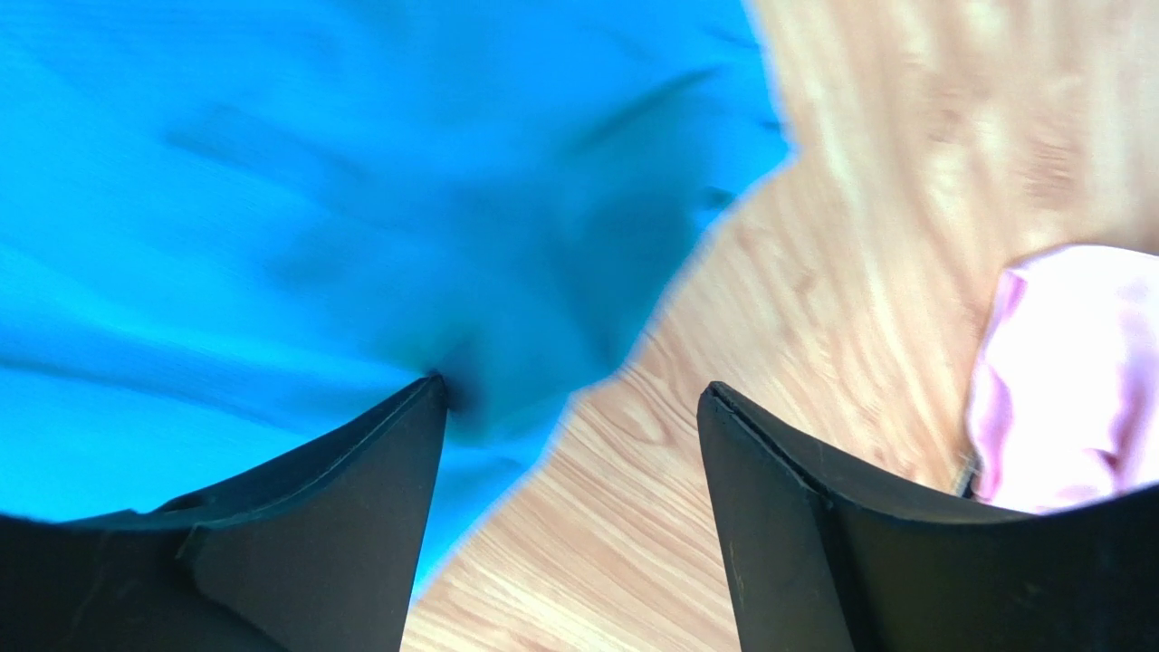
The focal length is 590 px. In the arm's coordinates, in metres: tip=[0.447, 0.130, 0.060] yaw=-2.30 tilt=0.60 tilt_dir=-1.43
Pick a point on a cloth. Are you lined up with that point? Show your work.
Cloth: at (348, 196)
Going straight down, the gripper lands at: (519, 331)
Gap right in the image ≈ -0.043 m
Gap up in the image ≈ 0.047 m
Image right, in the arm's axes = (cos(yaw), sin(yaw)) = (cos(-2.30), sin(-2.30)) = (-0.666, -0.746)
Image up, in the arm's axes = (-sin(yaw), cos(yaw)) = (0.746, -0.666)
Move = gap right × image right + gap up × image up = -0.043 × (-0.666, -0.746) + 0.047 × (0.746, -0.666) = (0.064, 0.001) m
Goal = tip + move = (0.447, 0.130) + (0.064, 0.001) = (0.511, 0.131) m
Distance to move = √(0.064² + 0.001²) = 0.064 m
Lined up (within 0.02 m)? 0.064 ≥ 0.02, so no
